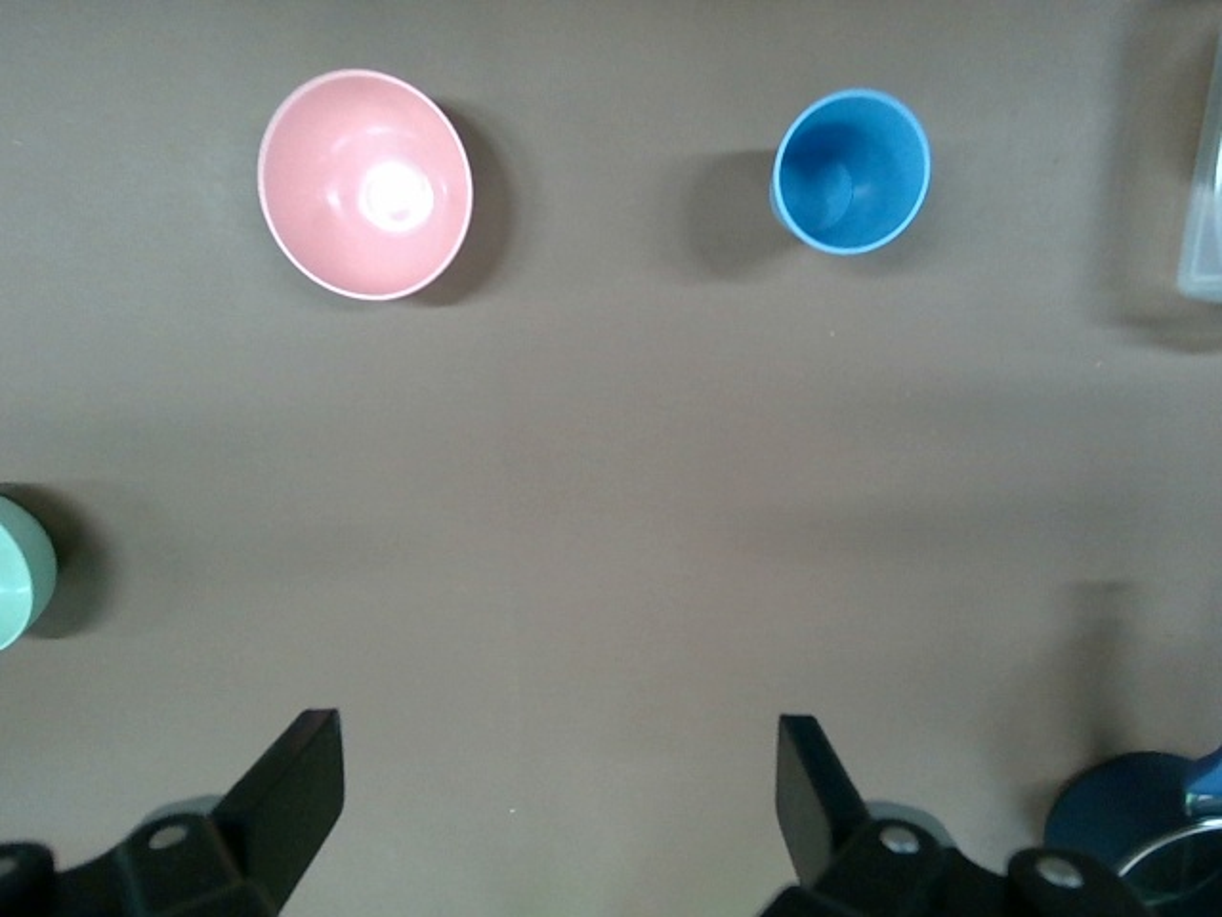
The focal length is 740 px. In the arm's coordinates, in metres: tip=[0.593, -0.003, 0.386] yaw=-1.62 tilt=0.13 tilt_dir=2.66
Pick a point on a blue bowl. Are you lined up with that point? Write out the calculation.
Blue bowl: pixel (854, 163)
Where the gripper would land: (624, 418)
Error right in the picture: about 0.150 m
Error up in the picture: about 0.170 m
Picture right, in the arm's axes = (cos(yaw), sin(yaw)) = (cos(-1.62), sin(-1.62)) = (-0.049, -0.999)
Picture up, in the arm's axes = (-sin(yaw), cos(yaw)) = (0.999, -0.049)
Move = error right * picture right + error up * picture up = 0.150 * (-0.049, -0.999) + 0.170 * (0.999, -0.049) = (0.162, -0.158) m
Target = tip + move = (0.593, -0.003) + (0.162, -0.158) = (0.755, -0.161) m
Distance to move = sqrt(0.162^2 + (-0.158)^2) = 0.226 m
Lined up (within 0.02 m)? 0.226 >= 0.02, so no
